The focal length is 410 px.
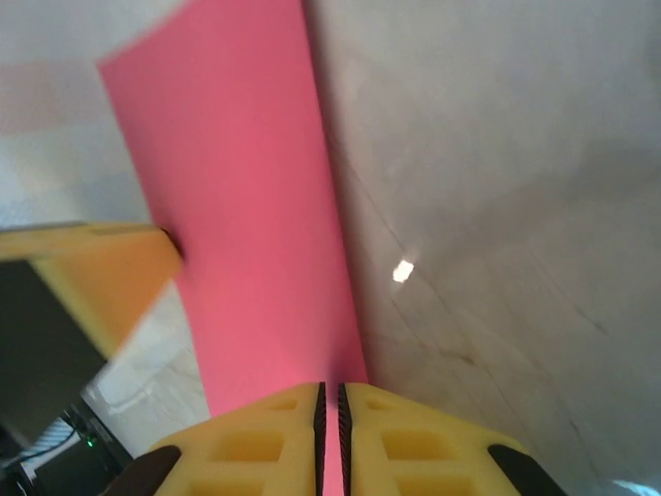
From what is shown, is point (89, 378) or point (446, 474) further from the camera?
point (89, 378)

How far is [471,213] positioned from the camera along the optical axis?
0.06m

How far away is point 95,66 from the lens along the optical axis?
13.0 centimetres

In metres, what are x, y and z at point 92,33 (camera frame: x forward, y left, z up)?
(0.123, 0.071, 0.066)

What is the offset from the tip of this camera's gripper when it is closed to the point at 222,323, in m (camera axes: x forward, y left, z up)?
(0.044, 0.036, 0.010)

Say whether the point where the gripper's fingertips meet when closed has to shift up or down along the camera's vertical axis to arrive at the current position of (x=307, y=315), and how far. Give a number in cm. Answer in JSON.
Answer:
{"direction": "up", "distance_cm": 1.9}

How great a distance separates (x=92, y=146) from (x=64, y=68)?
0.092 feet

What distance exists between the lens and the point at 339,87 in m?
0.07

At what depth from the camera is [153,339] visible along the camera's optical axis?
0.660ft

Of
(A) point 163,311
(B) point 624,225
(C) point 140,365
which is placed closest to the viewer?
(B) point 624,225

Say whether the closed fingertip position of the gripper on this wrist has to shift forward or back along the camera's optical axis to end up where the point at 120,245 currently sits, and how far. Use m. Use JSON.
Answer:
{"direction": "forward", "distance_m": 0.027}

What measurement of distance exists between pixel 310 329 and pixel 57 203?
19.6 centimetres

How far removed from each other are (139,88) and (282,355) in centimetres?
8.7

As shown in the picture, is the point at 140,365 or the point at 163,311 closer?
the point at 163,311

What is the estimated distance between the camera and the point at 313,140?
78 mm

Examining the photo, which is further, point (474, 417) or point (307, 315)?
point (307, 315)

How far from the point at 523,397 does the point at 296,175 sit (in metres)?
0.06

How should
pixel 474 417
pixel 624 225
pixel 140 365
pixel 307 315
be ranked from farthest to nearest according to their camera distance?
pixel 140 365
pixel 307 315
pixel 474 417
pixel 624 225

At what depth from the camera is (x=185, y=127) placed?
4.20 inches

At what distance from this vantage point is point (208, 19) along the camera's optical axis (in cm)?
8.6

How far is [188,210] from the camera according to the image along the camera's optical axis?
123 millimetres

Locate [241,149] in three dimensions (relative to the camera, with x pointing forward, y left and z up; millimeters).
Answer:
(94, 20, 23)

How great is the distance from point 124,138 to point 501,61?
12.4 cm

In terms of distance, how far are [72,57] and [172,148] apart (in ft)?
0.20

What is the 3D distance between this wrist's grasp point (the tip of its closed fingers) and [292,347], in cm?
2.2

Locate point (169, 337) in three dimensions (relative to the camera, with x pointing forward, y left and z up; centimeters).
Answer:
(18.4, 7.1, -4.0)

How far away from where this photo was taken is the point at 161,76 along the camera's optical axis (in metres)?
0.11
